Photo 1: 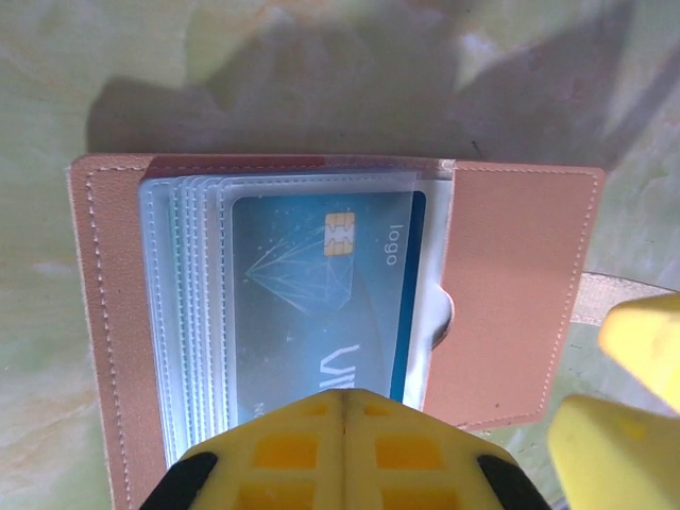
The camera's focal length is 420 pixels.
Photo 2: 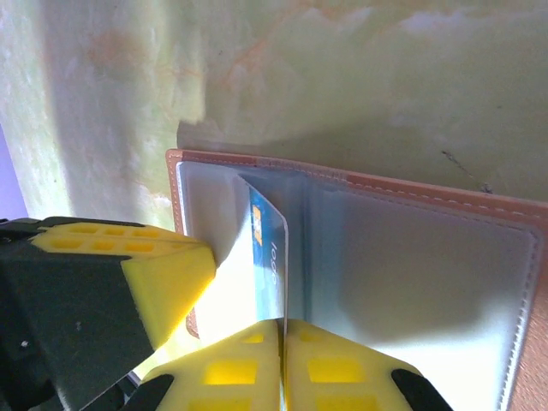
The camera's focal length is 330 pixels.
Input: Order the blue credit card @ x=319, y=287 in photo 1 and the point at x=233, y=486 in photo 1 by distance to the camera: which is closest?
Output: point at x=233, y=486 in photo 1
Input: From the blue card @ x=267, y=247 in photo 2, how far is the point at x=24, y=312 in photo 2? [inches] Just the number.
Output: 3.1
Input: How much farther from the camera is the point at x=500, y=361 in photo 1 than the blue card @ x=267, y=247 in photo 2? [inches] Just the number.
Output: 1.6
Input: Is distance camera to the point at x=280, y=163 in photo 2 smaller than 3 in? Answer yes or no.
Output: No
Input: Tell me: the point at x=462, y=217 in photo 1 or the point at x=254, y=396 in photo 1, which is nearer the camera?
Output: point at x=254, y=396 in photo 1
